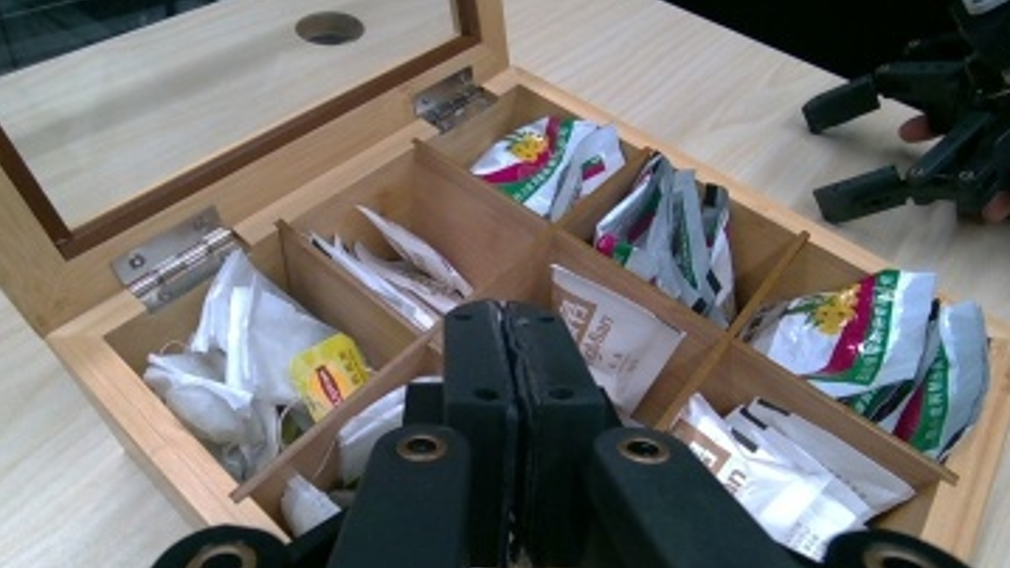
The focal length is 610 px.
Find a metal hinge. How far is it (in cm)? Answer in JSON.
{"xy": [167, 265], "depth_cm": 19.9}
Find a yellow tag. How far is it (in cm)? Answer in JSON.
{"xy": [330, 372], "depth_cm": 19.5}
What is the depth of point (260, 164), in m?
0.215
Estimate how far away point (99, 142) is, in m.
0.181
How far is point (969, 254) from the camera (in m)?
0.347
